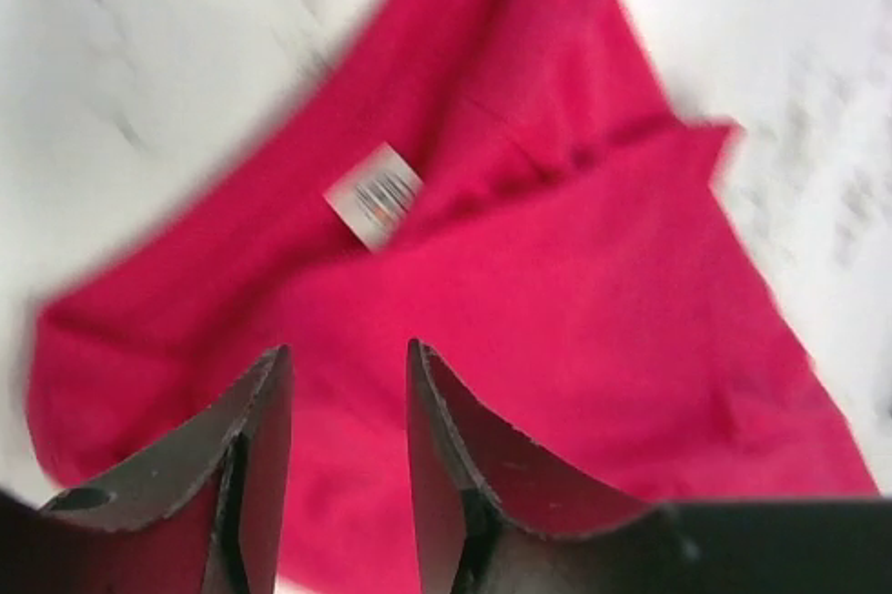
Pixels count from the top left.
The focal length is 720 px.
Ignoring left-right and up-down, how far ahead of the fingers along the tool axis is the white label near (372, 197)? Reply in plain English.
Answer:
The white label near (372, 197) lies ahead of the gripper tips, along the gripper axis, by 71 millimetres.
How much left-right adjustment before the fingers are lined up with the red cloth near (567, 259)? Reply in plain English.
Answer:
Measured sideways from the fingers, the position of the red cloth near (567, 259) is 78 millimetres right.
In the left-right direction, how far is the white label near (372, 197) from the fingers? Reply in plain English.
Answer:
Measured sideways from the fingers, the position of the white label near (372, 197) is 8 millimetres right.
What advance is still needed to bring the fingertips level with the red cloth near (567, 259)? Reply in plain English.
Answer:
The along-axis distance from the fingertips to the red cloth near (567, 259) works out to 85 millimetres.
